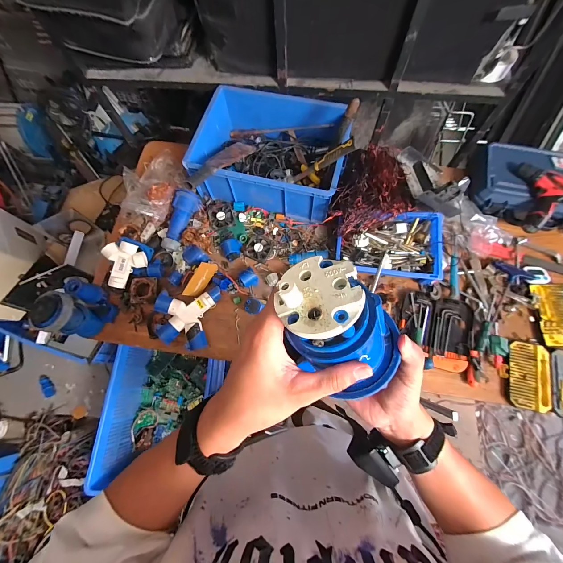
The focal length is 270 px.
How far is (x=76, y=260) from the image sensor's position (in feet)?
4.124

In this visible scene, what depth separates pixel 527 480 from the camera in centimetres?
140.7

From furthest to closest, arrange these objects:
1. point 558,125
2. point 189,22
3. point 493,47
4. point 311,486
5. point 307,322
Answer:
point 558,125
point 189,22
point 493,47
point 311,486
point 307,322

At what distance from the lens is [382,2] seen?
82.8 centimetres

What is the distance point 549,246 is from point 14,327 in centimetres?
237.5

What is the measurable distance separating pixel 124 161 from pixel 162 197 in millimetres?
907

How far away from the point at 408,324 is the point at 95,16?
129.6cm

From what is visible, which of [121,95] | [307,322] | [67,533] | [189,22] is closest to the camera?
[307,322]

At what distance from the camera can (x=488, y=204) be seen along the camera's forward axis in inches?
35.29

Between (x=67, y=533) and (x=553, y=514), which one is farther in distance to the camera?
(x=553, y=514)

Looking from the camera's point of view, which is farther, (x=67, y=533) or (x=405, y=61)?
(x=405, y=61)

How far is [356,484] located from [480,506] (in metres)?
0.137

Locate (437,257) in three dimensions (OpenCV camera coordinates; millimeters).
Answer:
(478, -73, 826)

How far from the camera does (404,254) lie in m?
0.834

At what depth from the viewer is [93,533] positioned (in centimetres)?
24.9

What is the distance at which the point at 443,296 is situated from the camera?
855 mm

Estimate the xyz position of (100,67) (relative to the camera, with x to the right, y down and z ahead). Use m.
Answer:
(-0.647, -0.764, 0.964)

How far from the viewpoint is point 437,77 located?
3.008 feet

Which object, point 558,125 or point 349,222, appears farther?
point 558,125

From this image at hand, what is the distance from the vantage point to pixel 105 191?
1.376 meters

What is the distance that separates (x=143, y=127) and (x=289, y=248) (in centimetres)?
127.2

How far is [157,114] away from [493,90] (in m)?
1.798

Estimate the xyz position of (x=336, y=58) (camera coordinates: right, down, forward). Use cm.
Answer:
(20.0, -81.0, 98.2)
